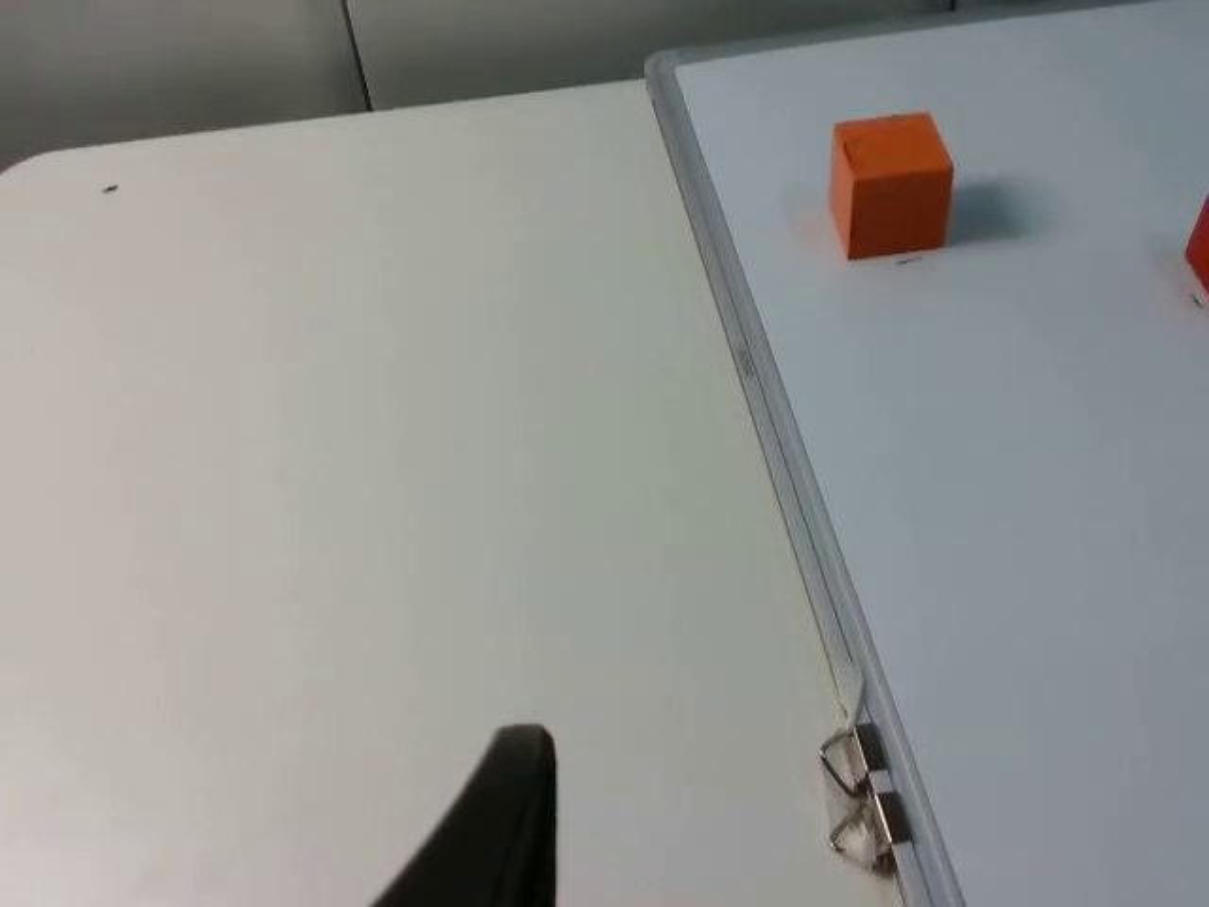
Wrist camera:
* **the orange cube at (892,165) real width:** 6.2 cm
